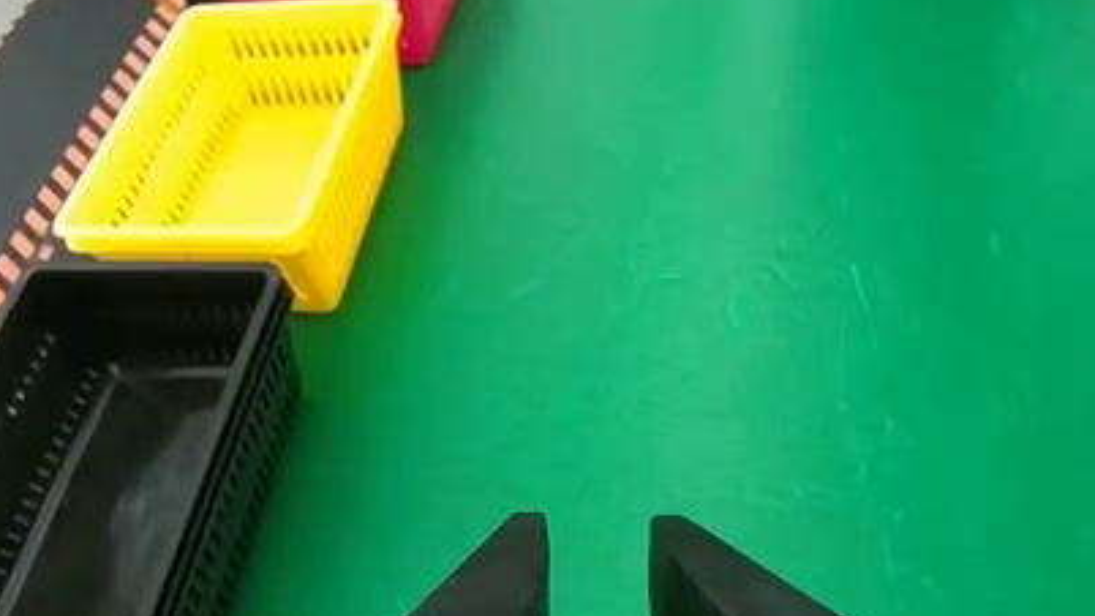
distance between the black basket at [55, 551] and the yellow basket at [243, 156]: 216 millimetres
